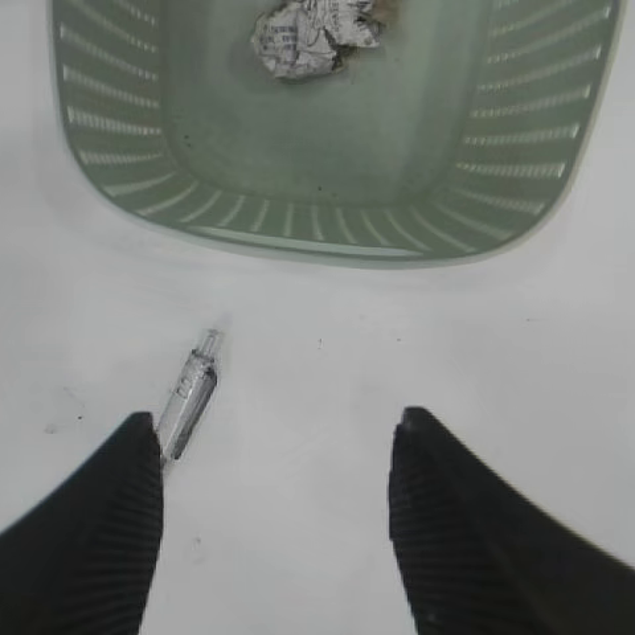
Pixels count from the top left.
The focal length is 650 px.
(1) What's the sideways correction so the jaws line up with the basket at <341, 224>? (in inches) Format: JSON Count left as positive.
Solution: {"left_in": -1.1}
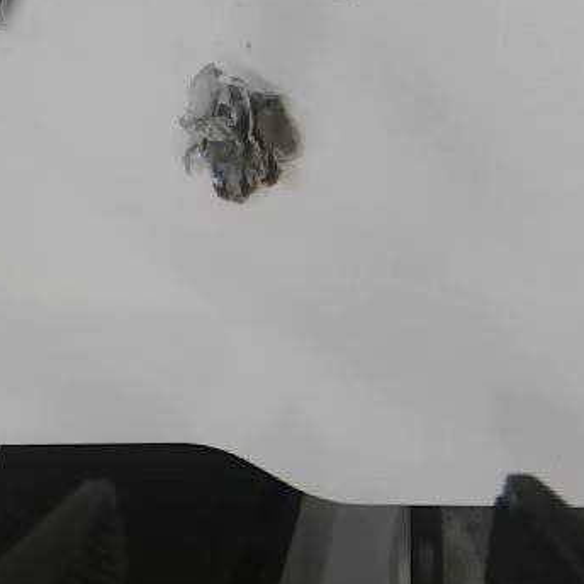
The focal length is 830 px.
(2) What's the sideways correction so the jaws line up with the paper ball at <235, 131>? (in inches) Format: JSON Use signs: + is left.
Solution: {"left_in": 0.7}
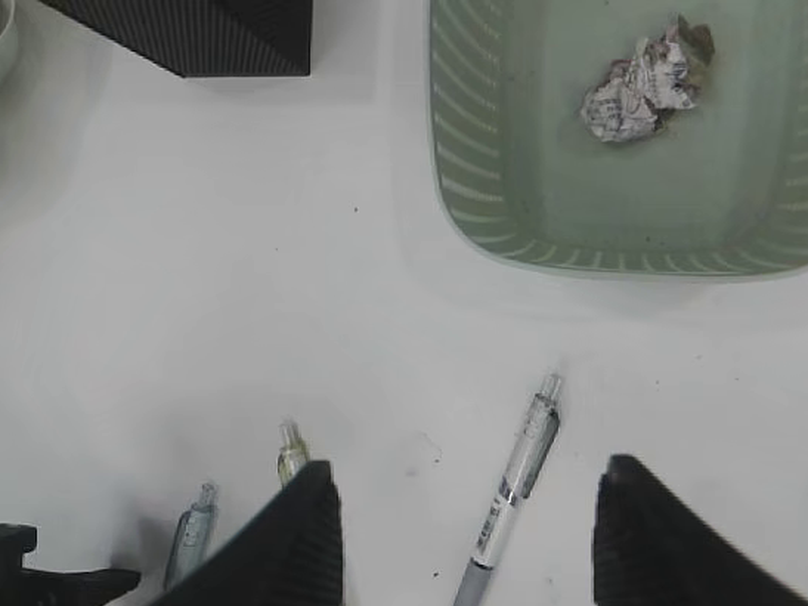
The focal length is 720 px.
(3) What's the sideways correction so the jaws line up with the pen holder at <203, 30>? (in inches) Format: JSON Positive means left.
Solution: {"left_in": 4.0}
